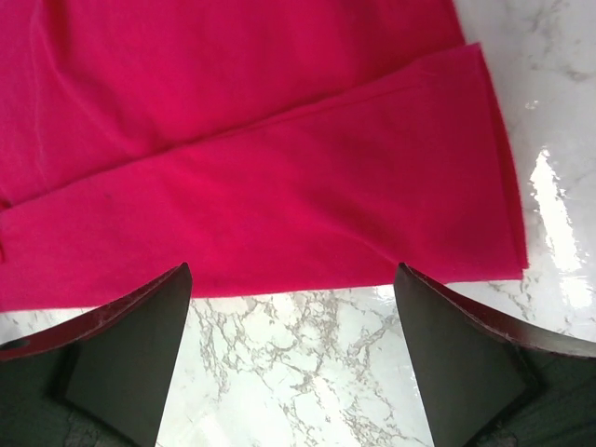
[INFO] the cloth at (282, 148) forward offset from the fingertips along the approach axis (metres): 0.077
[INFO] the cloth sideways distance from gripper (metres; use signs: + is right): -0.005
